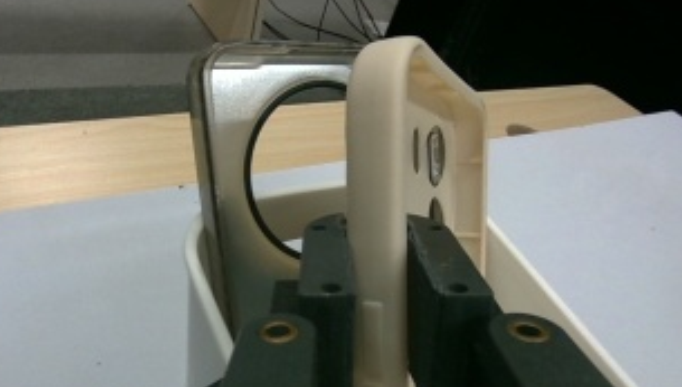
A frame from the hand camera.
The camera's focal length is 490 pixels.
As far as I can tell, point (x=401, y=354) is 8.9 cm from the camera.
The camera sees point (x=285, y=19) at a depth of 207.0 cm.
As far as I can tell, the case near (x=385, y=155) is 9.1 cm from the camera.
When point (x=613, y=168) and point (x=439, y=329) are compared by distance to the camera, the closer is point (x=439, y=329).
Looking through the camera, point (x=649, y=173) is about 45.0 cm away.
From the camera's viewpoint, the farther of point (x=57, y=101) and point (x=139, y=269) is point (x=57, y=101).
